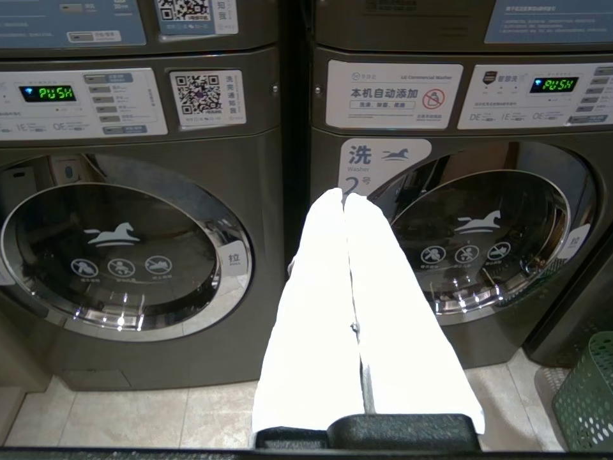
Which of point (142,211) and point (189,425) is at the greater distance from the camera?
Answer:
point (189,425)
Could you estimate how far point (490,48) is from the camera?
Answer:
around 577 millimetres
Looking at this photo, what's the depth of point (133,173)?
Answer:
around 695 millimetres
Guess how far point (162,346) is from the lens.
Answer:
around 1068 millimetres
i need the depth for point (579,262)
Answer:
around 985 millimetres
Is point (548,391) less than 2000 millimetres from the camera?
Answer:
yes
